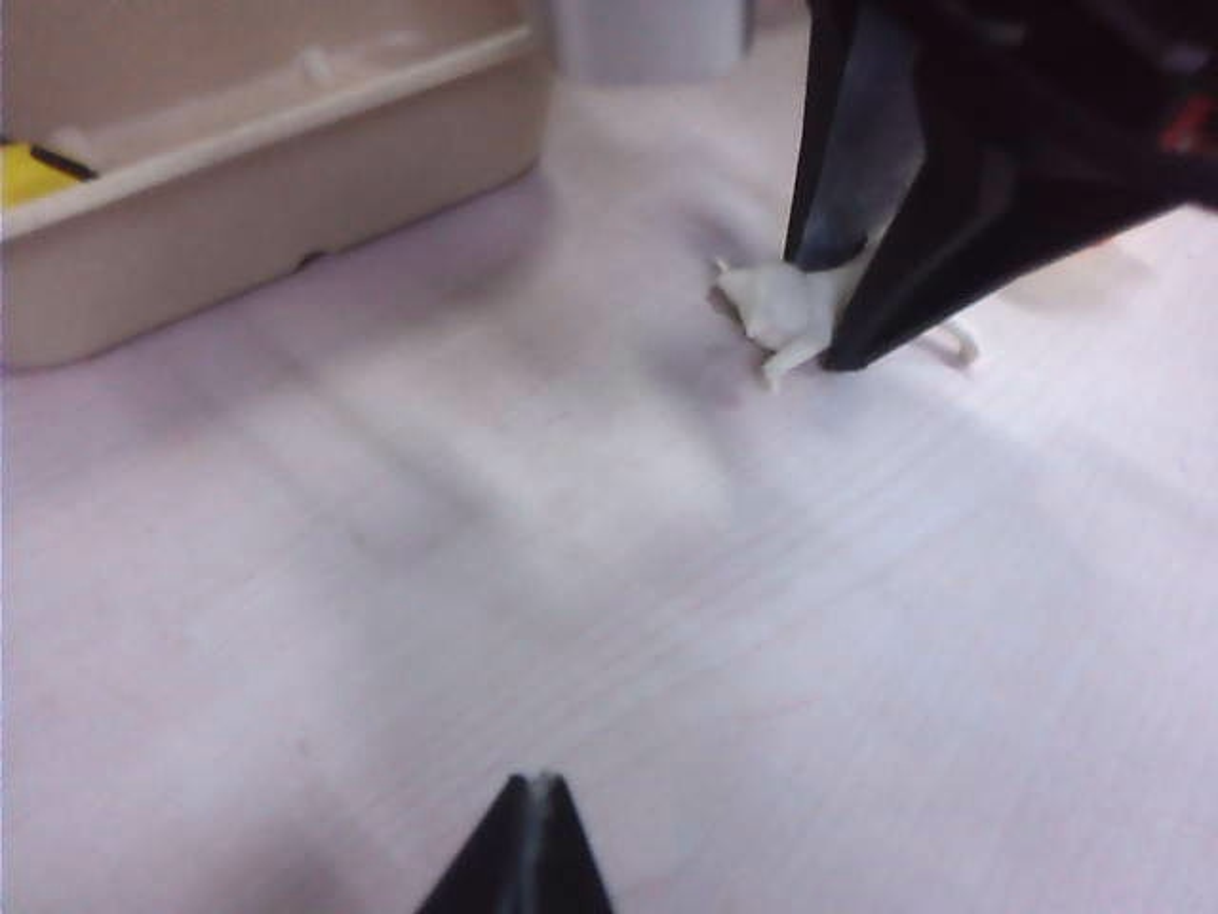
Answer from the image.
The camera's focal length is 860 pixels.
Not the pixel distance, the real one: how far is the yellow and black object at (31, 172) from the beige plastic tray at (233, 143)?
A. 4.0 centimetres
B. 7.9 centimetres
B.
